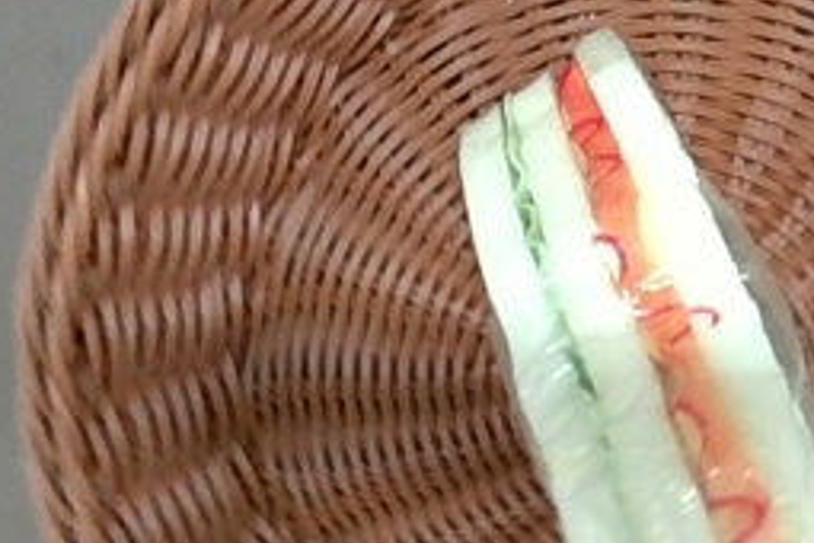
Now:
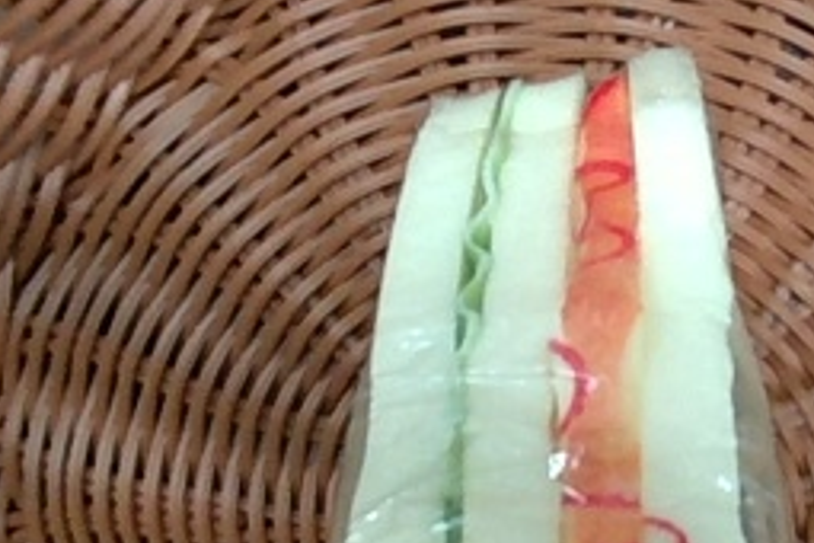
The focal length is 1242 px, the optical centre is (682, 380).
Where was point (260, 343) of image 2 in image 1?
[409, 338]
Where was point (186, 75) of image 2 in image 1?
[292, 182]
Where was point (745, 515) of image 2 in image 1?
[748, 285]
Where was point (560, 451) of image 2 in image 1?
[625, 298]
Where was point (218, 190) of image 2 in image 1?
[343, 249]
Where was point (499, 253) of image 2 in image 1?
[541, 201]
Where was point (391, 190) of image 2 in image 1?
[454, 203]
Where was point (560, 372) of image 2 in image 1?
[606, 252]
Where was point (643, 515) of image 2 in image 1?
[686, 310]
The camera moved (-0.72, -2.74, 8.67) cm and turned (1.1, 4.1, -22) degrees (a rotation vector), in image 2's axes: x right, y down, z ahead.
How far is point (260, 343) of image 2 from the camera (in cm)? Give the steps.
In image 1: (409, 338)
Lens distortion: small
With the camera's turn undone = (409, 338) rotated by (-1.1, -4.1, 22) degrees = (349, 243)
Parallax in y = 243 - 343 = -100 px
Pixels from centre = 243 - 380 = -137 px
Depth = (focal length · move down - pixels from centre · move ahead) / parallax = (1242 · (-2.74) - (-137) · 8.67) / (-100) = (-3403.08 - (-1187.79)) / (-100) = -2215.29 / (-100) = 22.2 cm
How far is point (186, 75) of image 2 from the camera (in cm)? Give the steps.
In image 1: (292, 182)
Lens distortion: small
With the camera's turn undone = (292, 182) rotated by (-1.1, -4.1, 22) degrees = (297, 51)
Parallax in x = 297 - 186 = 111 px
Pixels from centre = 297 - 682 = -385 px
Depth = (focal length · move right - pixels from centre · move ahead) / parallax = (1242 · (-0.72) - (-385) · 8.67) / 111 = (-894.24 - (-3337.95)) / 111 = 2443.71 / 111 = 22.0 cm
